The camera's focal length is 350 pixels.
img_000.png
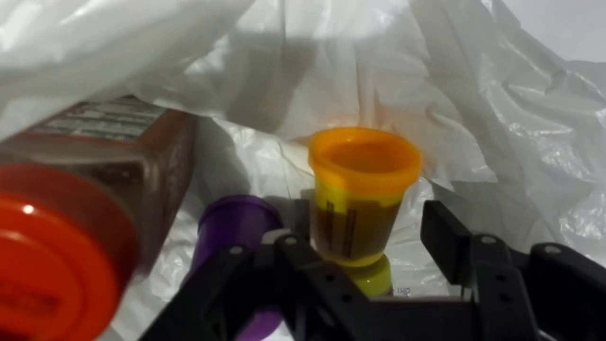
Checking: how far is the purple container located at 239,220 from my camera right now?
That's 16 centimeters.
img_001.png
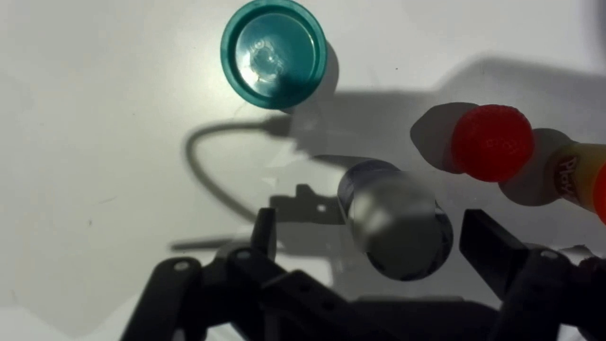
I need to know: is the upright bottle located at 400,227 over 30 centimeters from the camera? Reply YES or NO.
NO
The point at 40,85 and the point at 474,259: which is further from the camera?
It would be the point at 40,85.
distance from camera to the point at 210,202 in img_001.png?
I'd estimate 24 centimeters.
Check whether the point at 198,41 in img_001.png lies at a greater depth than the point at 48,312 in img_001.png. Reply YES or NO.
NO
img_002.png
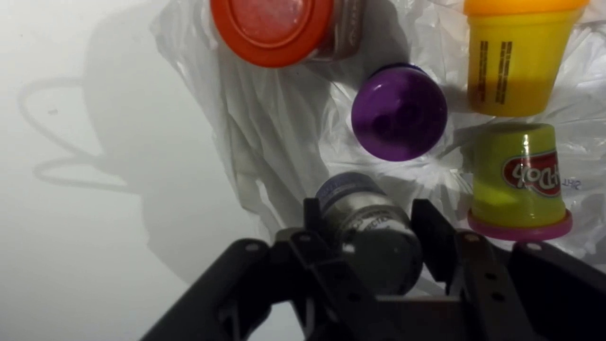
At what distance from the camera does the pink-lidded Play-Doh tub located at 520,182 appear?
Looks like 18 centimeters.
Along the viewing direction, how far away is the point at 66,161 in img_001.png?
23 centimeters or so.
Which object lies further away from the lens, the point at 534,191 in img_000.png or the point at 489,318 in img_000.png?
The point at 534,191 in img_000.png is deeper.
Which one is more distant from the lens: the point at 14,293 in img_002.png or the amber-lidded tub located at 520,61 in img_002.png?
That would be the point at 14,293 in img_002.png.
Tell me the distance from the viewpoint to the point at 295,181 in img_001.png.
It's roughly 23 centimeters from the lens.
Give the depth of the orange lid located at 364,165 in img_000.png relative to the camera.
Roughly 15 centimeters from the viewpoint.
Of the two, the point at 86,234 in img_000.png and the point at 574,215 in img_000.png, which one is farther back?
The point at 574,215 in img_000.png is more distant.
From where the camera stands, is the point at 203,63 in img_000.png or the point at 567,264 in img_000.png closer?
The point at 567,264 in img_000.png.
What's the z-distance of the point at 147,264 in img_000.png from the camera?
About 10 centimeters from the camera.
